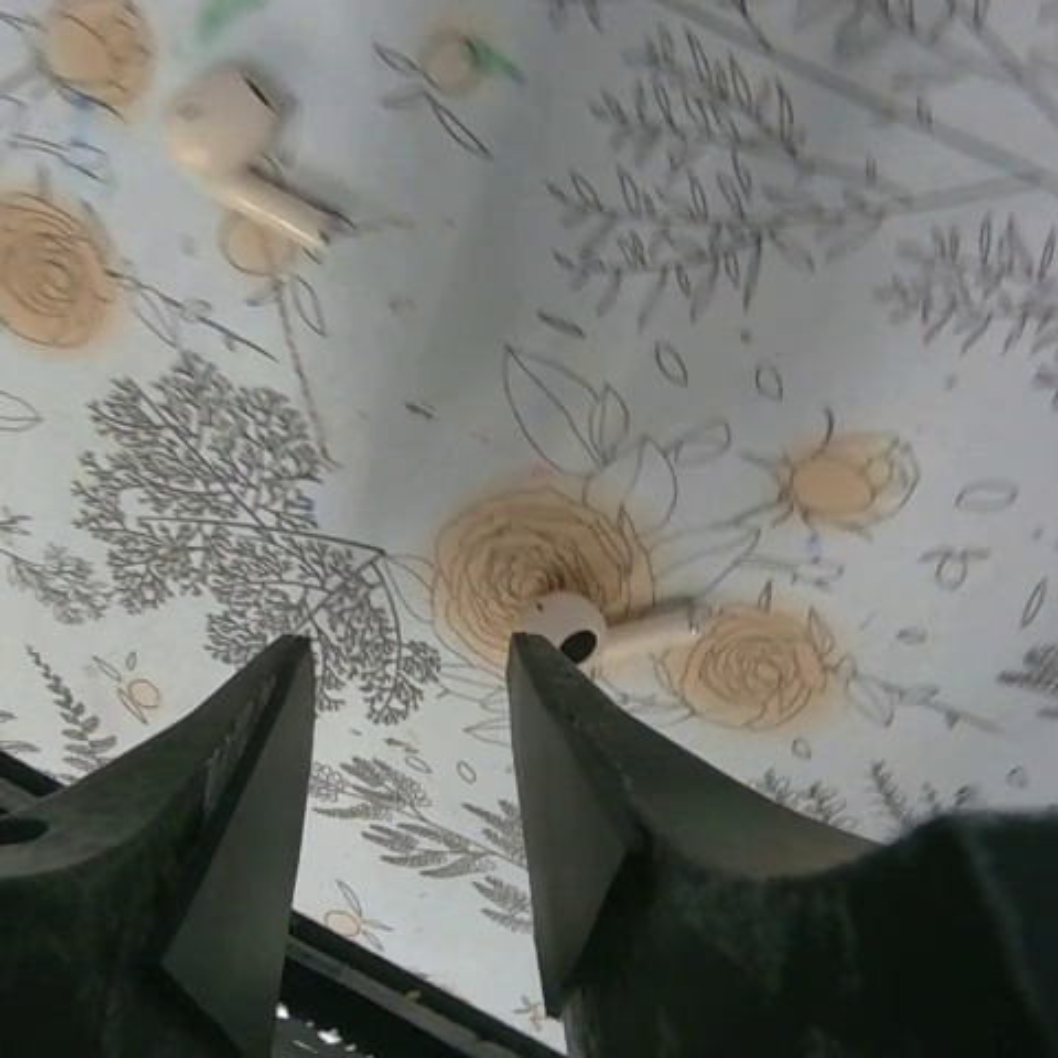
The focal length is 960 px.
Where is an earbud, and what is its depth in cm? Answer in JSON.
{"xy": [221, 115], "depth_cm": 14.2}
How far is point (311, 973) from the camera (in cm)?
23.7
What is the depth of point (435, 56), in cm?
14.2
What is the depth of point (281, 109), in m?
0.15
